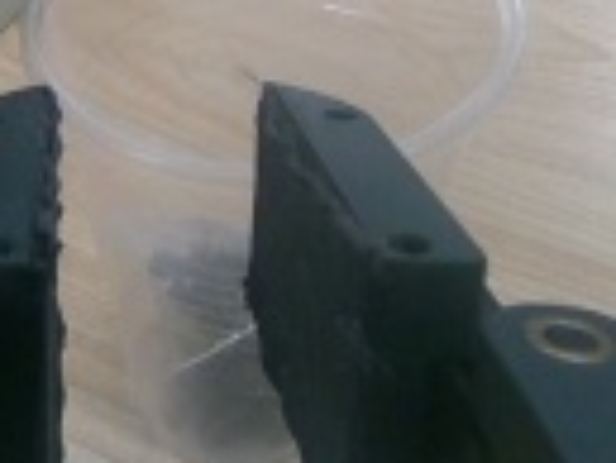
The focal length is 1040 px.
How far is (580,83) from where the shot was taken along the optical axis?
28.8 cm

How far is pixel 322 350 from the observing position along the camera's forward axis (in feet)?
0.293

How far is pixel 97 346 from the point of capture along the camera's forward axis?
0.726 ft

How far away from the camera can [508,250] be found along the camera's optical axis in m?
0.247

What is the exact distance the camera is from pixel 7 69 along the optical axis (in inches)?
11.00

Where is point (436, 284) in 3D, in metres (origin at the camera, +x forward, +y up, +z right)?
(0.080, -0.004, 0.009)

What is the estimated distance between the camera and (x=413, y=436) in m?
0.084

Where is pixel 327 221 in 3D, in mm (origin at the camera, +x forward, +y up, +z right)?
(88, 1, 1)

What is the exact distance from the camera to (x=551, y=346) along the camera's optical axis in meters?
0.078

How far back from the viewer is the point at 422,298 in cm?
8.0

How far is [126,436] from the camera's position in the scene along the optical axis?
20.8 centimetres

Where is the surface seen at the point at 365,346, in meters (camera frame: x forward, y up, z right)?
(0.081, -0.008, 0.004)
